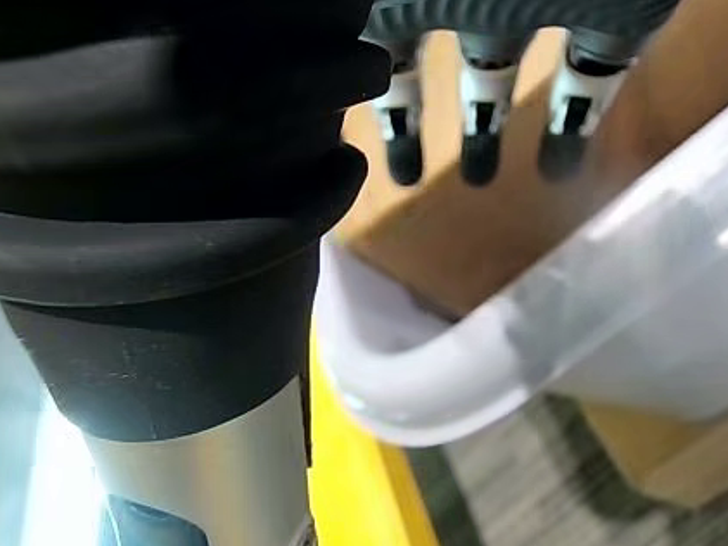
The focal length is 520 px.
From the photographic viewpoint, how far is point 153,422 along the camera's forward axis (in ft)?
0.26

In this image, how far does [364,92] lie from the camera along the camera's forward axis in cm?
7.0

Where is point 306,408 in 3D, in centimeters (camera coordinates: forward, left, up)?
(9.9, 1.0, -2.5)

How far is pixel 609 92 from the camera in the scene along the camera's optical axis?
0.13 m

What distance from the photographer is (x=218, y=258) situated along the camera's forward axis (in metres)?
0.06

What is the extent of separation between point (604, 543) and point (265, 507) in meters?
0.56

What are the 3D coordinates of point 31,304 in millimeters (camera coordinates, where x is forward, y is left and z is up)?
(69, 41, -4)

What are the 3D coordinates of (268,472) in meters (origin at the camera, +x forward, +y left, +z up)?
(0.094, 0.016, -0.034)

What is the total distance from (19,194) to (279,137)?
0.093 ft

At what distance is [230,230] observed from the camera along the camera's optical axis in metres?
0.06

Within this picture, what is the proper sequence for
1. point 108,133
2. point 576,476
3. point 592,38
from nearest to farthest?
point 108,133 < point 592,38 < point 576,476

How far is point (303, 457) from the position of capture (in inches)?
3.99

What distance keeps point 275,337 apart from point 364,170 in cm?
2.9

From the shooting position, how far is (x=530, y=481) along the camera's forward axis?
0.61 meters

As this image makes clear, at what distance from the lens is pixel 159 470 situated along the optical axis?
0.09 metres

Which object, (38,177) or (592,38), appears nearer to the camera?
(38,177)

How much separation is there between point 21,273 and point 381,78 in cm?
5.0

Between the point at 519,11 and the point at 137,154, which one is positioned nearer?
the point at 137,154

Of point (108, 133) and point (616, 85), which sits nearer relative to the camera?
point (108, 133)

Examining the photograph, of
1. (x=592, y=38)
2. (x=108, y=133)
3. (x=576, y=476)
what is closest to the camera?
(x=108, y=133)

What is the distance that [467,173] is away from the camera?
166mm

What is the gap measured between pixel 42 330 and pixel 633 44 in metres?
0.12

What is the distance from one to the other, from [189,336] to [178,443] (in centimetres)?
2.1
